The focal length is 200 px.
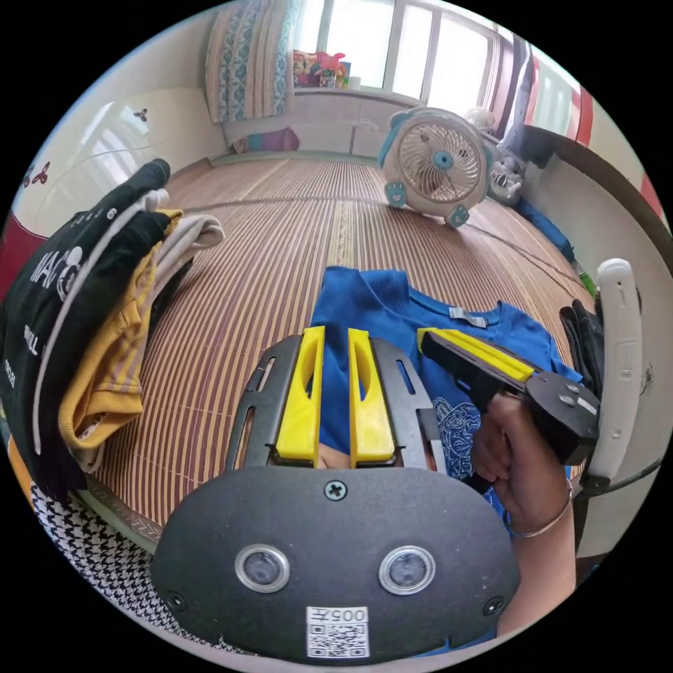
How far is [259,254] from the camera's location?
12.67 inches

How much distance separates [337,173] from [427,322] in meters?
0.835

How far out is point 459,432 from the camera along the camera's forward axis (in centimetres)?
20.2

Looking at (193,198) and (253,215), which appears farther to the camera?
(193,198)

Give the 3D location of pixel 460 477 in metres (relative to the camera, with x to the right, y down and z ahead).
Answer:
(0.145, 0.162, 0.174)

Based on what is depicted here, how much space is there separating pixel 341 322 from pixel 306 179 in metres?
0.719

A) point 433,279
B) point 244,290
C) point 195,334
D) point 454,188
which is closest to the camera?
point 195,334

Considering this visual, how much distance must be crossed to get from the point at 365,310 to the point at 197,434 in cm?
25.9

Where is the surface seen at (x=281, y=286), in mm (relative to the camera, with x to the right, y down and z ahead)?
(-85, -81, 282)

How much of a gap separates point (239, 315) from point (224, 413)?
0.431 feet

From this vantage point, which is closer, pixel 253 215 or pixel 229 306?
pixel 229 306

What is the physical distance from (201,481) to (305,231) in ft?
1.445

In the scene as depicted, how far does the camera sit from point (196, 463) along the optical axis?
15.7 cm

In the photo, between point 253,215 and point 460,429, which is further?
point 253,215

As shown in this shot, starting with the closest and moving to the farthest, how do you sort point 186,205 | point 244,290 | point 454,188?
point 244,290 < point 454,188 < point 186,205

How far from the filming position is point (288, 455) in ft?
0.200

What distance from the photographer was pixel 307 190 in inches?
20.93

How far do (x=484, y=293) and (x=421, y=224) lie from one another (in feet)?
0.845

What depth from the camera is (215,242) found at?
27.7cm

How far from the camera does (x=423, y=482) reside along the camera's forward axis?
4.7 centimetres

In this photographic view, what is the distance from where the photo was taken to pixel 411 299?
295mm

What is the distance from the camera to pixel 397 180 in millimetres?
420

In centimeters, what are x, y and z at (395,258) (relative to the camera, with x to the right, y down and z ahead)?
(10.7, -15.6, 34.7)
